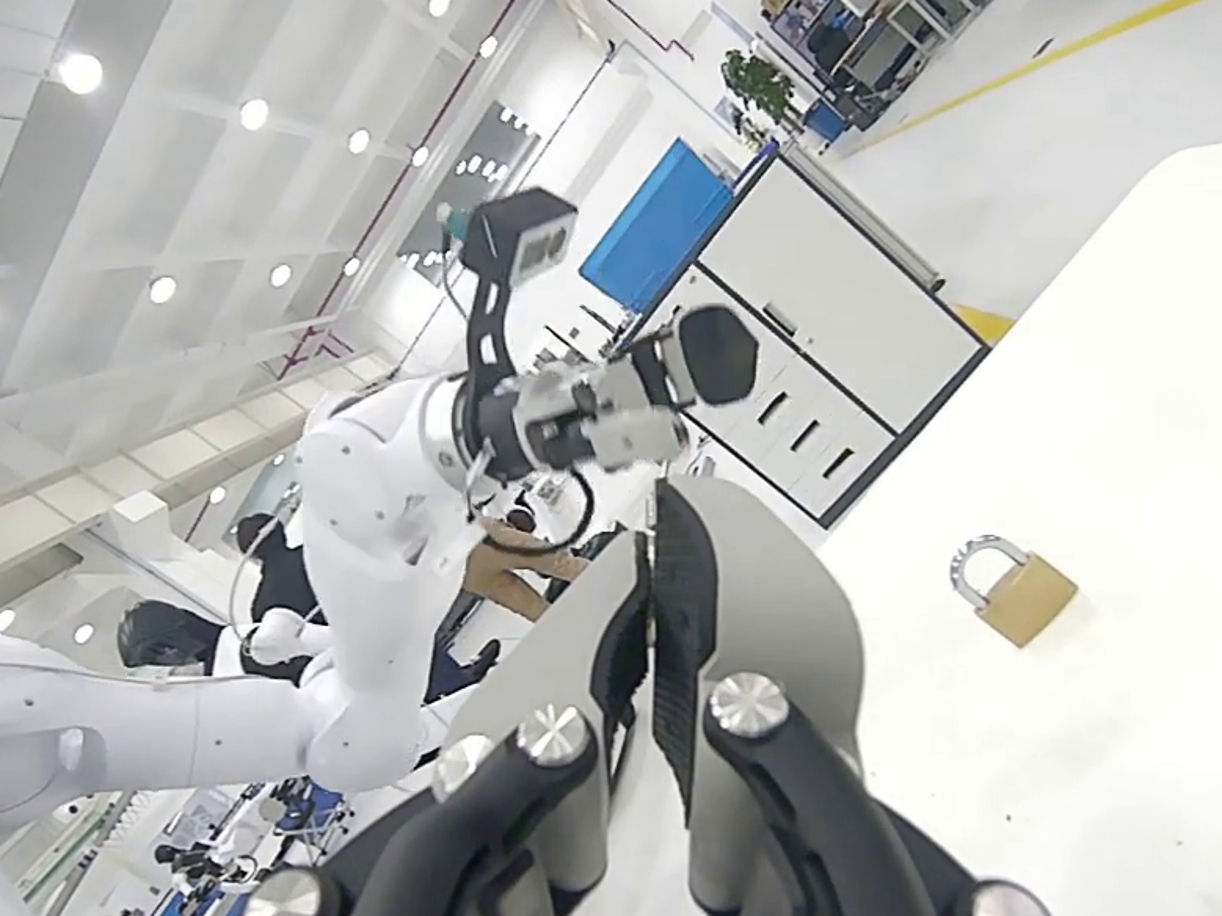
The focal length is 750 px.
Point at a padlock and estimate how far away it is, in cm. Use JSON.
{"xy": [1032, 592], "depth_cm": 38.6}
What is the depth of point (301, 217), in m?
5.457
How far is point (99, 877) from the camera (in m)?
4.351
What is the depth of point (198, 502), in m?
6.098
